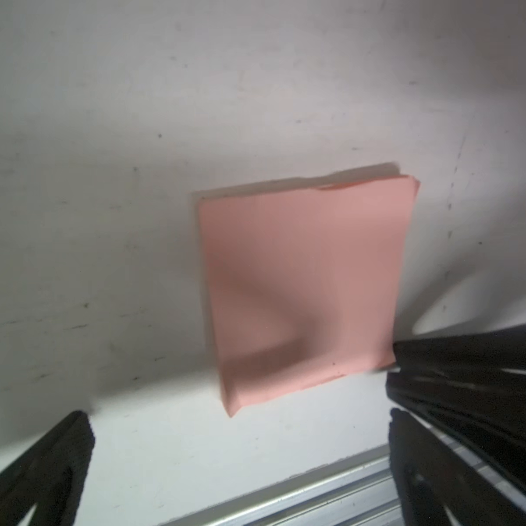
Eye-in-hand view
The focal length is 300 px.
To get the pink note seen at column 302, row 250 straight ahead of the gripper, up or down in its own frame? Up.
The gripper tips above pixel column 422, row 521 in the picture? Yes.
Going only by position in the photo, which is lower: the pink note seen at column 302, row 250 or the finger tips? The finger tips.
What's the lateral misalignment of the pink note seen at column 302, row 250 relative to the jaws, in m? 0.020 m right.
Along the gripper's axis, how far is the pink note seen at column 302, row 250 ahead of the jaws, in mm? ~34 mm.
